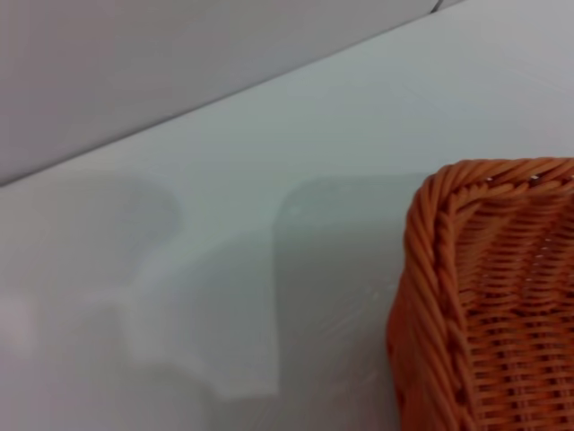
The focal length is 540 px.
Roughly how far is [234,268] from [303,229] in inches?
1.69

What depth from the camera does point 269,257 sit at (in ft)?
0.919

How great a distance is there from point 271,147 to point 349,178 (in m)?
0.047

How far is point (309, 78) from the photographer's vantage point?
1.065ft

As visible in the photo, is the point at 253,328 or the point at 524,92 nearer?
the point at 253,328

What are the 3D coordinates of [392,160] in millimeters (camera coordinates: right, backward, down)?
(64, -316, -33)

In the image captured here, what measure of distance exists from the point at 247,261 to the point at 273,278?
0.016m

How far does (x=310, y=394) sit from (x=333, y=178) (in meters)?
0.116

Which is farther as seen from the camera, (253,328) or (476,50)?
(476,50)

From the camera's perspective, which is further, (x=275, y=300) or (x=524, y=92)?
(x=524, y=92)

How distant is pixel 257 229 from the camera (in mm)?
284

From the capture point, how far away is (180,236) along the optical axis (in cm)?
27.5

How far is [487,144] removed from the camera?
13.21 inches

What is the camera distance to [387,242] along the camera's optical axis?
0.970ft

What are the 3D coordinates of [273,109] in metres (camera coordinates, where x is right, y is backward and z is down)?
(-0.005, -0.311, -0.061)

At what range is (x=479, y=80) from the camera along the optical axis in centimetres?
35.2

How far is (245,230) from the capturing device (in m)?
0.282

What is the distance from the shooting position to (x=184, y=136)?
294mm

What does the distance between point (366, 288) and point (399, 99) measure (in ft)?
0.401

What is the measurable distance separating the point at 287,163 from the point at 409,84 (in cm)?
9.9

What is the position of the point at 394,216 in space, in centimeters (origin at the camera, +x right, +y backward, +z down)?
(6.2, -30.2, -0.1)
